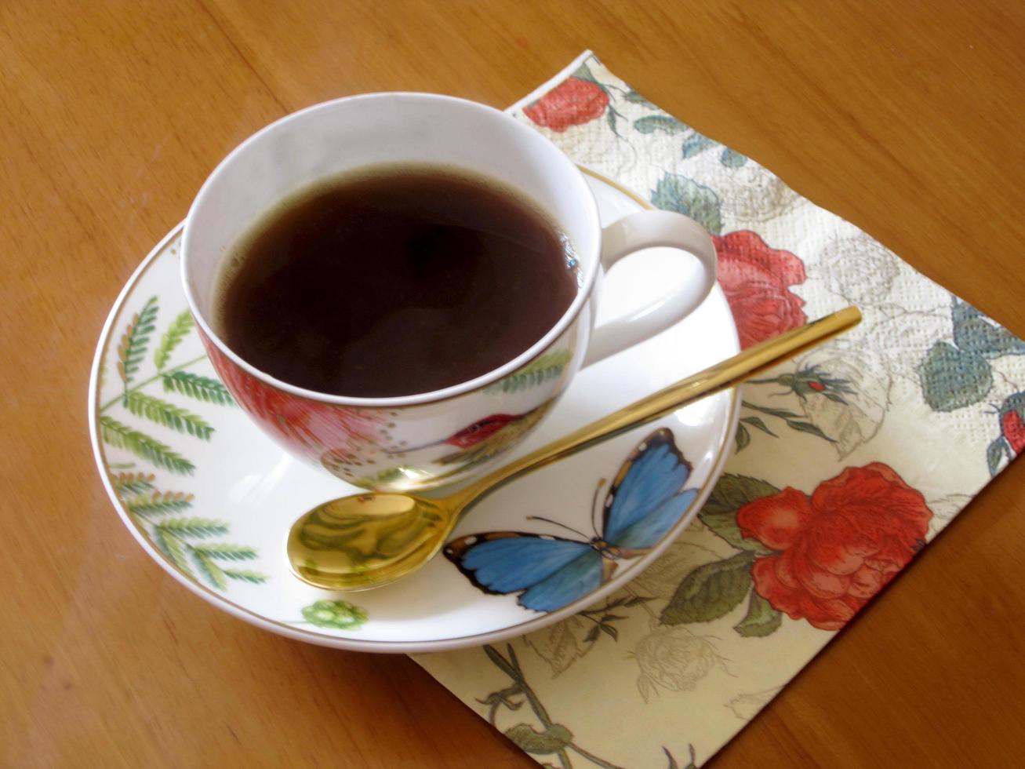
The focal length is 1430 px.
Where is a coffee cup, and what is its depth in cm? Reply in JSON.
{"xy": [456, 408], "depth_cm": 28.7}
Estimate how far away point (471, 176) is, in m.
0.34
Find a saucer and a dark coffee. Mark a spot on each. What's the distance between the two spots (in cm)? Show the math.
Saucer: pixel (263, 489), depth ~ 32.4 cm
Dark coffee: pixel (393, 283), depth ~ 33.2 cm
Difference in the image plane ~ 5.5 cm
Depth difference = 33.2 - 32.4 = 0.8 cm
Distance = sqrt(difference in the image plane**2 + depth difference**2) = sqrt(5.5**2 + 0.8**2) = 5.6 cm
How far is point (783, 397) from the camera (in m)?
0.35
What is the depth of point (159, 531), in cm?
30.9
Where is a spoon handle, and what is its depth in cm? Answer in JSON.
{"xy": [671, 399], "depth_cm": 32.2}
